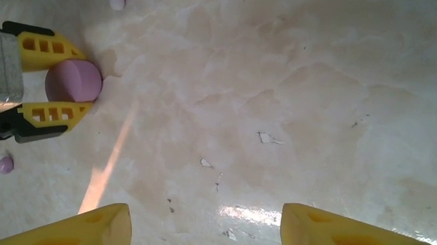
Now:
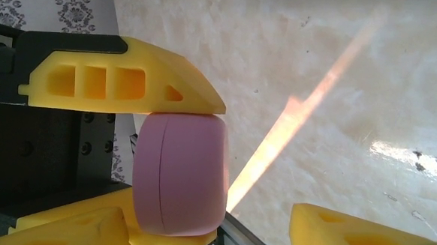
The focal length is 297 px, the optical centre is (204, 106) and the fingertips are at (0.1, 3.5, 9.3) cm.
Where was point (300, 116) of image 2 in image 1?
[101, 186]
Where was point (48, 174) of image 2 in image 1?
out of view
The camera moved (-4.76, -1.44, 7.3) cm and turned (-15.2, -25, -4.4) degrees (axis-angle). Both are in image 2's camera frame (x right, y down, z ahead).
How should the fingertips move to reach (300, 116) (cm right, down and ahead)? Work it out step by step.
Same point in image 1: (101, 186)
Lens distortion: small
Without the rotation = (101, 186) rotated by (15.2, 25, 4.4) degrees = (234, 100)
Shift in x = 234 − 300 = -66 px
Pixels from centre = 234 − 204 = 30 px
Depth = (focal length × move right − pixels from centre × move ahead) ÷ shift = (297 × (-4.76) − 30 × 7.3) ÷ (-66) = (-1413.72 − 219) ÷ (-66) = -1632.72 ÷ (-66) = 24.7 cm
Right of the camera = (x − centre x) × depth ÷ focal length = (300 − 204) × 24.7 ÷ 297 = 8.0 cm
Down from the camera = (y − centre y) × depth ÷ focal length = (116 − 106) × 24.7 ÷ 297 = 0.8 cm
Offset = (right, down, depth) − fingertips = (8.0, 0.8, 24.7) − (0.1, 3.5, 9.3) = (7.9, -2.7, 15.4) cm
Between the fingers? no
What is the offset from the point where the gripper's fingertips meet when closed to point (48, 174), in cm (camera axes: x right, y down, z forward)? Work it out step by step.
Same point in image 1: out of view, so can't triangulate
Depth by eye ≈ 12.6 cm
Right of the camera = (x − centre x) × depth ÷ focal length = (48 − 204) × 12.6 ÷ 297 = -6.6 cm
Down from the camera = (y − centre y) × depth ÷ focal length = (174 − 106) × 12.6 ÷ 297 = 2.9 cm
Offset = (right, down, depth) − fingertips = (-6.6, 2.9, 12.6) − (0.1, 3.5, 9.3) = (-6.7, -0.6, 3.3) cm
Between the fingers? no
